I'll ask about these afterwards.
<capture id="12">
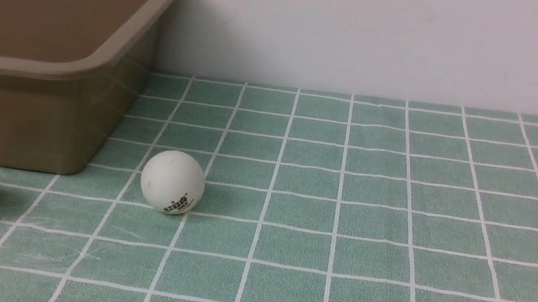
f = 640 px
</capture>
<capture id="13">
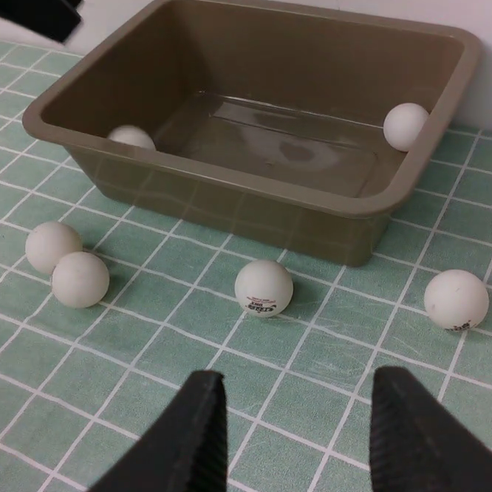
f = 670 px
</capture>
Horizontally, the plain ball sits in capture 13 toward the right.
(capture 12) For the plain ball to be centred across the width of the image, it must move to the right.
